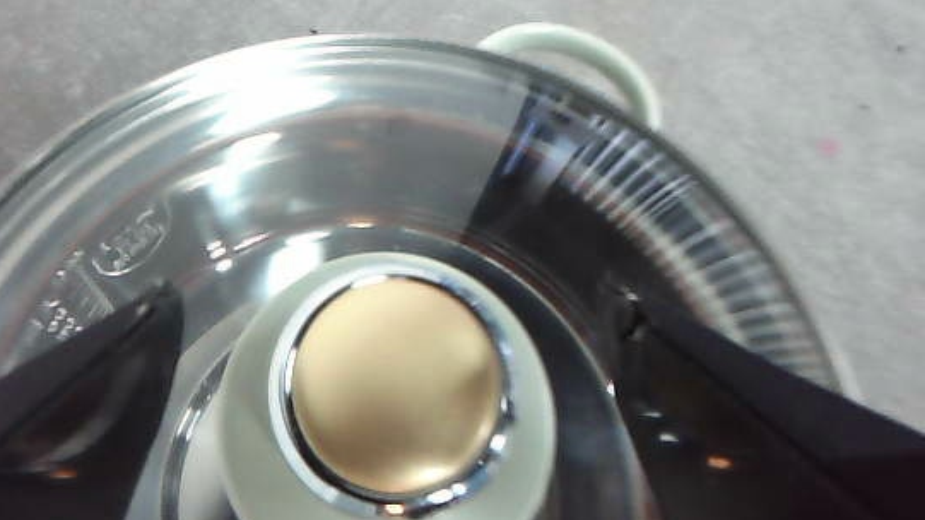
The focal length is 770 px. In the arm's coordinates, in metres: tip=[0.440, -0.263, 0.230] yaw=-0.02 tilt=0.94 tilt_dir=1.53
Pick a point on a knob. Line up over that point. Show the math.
Knob: pixel (395, 384)
Where the gripper would land: (388, 330)
Gap right in the picture ≈ 0.001 m
Gap up in the picture ≈ -0.009 m
Picture right, in the arm's axes = (cos(yaw), sin(yaw)) = (cos(-0.02), sin(-0.02)) = (1.000, -0.020)
Picture up, in the arm's axes = (-sin(yaw), cos(yaw)) = (0.020, 1.000)
Move = gap right × picture right + gap up × picture up = 0.001 × (1.000, -0.020) + (-0.009) × (0.020, 1.000) = (0.001, -0.009) m
Target = tip + move = (0.440, -0.263) + (0.001, -0.009) = (0.441, -0.272) m
Length of the move = √(0.001² + (-0.009)²) = 0.009 m
Lined up already (within 0.02 m)? 0.009 < 0.02, so yes
